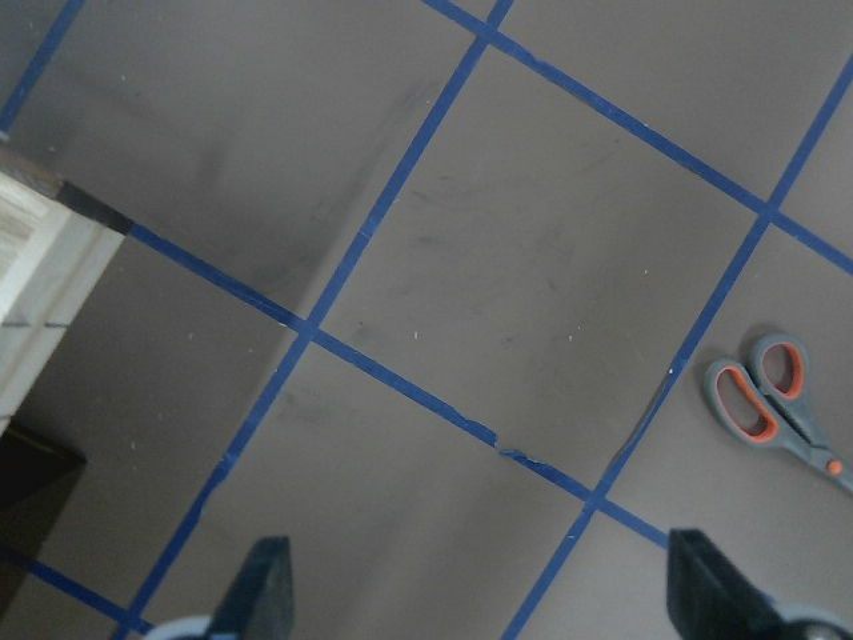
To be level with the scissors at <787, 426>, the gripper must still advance 10.9 in.
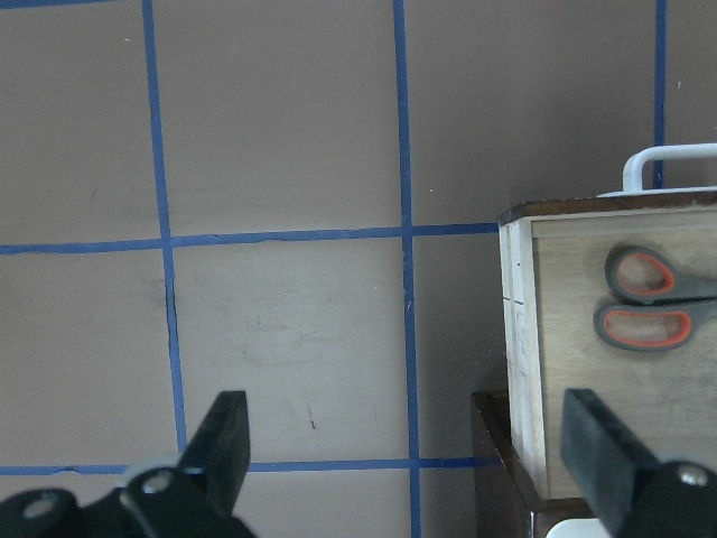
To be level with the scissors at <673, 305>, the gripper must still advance 8.9 in.
